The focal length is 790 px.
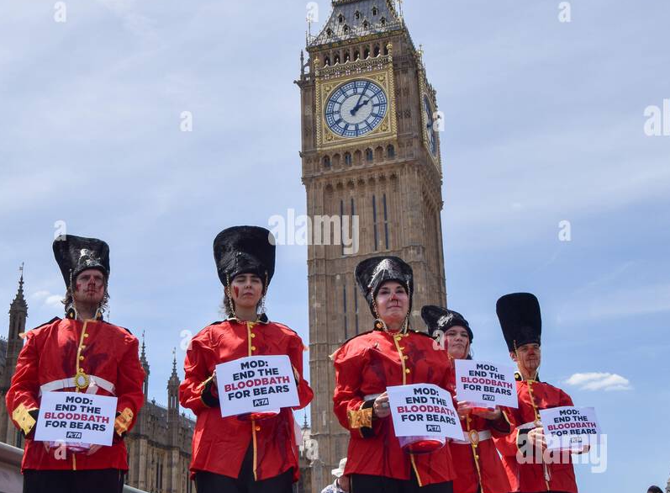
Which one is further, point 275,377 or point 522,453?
point 522,453

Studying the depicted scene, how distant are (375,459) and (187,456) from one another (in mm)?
41875

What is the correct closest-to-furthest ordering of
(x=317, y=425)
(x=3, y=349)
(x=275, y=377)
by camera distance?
1. (x=275, y=377)
2. (x=3, y=349)
3. (x=317, y=425)

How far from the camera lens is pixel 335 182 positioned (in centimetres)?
4901

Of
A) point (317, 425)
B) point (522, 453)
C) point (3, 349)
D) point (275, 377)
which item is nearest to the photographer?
point (275, 377)

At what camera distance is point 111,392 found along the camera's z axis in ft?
12.7

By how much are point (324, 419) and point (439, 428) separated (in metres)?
40.9

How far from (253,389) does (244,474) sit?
1.31 ft

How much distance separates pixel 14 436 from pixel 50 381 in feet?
108

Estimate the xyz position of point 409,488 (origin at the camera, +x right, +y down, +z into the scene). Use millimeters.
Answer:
(365, 1177, 3826)

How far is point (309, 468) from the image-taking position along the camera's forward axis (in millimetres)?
49720

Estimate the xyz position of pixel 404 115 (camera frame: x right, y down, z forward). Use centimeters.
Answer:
(427, -800, 4884)

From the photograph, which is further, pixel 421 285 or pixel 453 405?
pixel 421 285

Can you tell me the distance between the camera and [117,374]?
13.0 ft

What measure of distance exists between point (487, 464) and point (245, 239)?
6.50 feet

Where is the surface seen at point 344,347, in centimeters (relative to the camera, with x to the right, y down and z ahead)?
(5, 53, 416)

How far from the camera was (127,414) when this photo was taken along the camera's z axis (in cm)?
381

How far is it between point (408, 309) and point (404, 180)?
43914 millimetres

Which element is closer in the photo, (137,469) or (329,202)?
(137,469)

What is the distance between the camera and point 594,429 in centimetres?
505

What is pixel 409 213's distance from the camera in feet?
155

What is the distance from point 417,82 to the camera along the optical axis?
50.1 metres

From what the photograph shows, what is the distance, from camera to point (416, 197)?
155 feet
